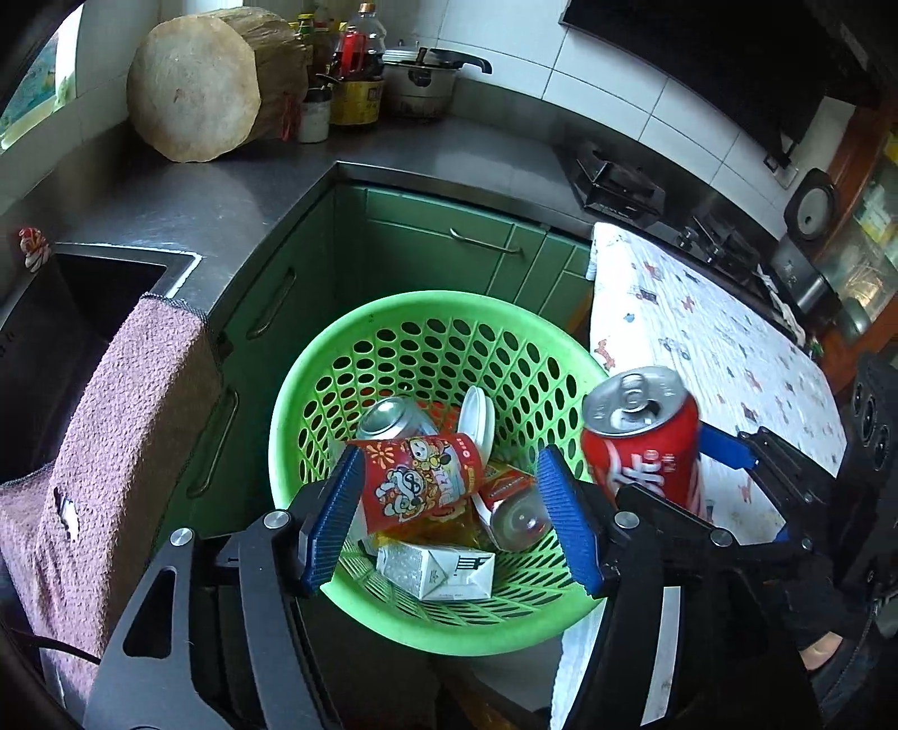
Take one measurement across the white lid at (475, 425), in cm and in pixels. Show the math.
Physical span ≈ 3.4 cm
Edges: (458, 423), (494, 428)
Span in pixels = sqrt((494 - 458)^2 + (428 - 423)^2) = 36 px
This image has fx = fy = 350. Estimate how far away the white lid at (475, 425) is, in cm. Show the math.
Depth = focal length * physical span / span in pixels = 350 * 3.4 / 36 = 33.1 cm
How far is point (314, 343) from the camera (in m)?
0.230
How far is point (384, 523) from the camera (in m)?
0.228
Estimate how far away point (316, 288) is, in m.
0.569
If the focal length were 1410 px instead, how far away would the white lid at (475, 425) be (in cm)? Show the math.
Depth = focal length * physical span / span in pixels = 1410 * 3.4 / 36 = 133.2 cm
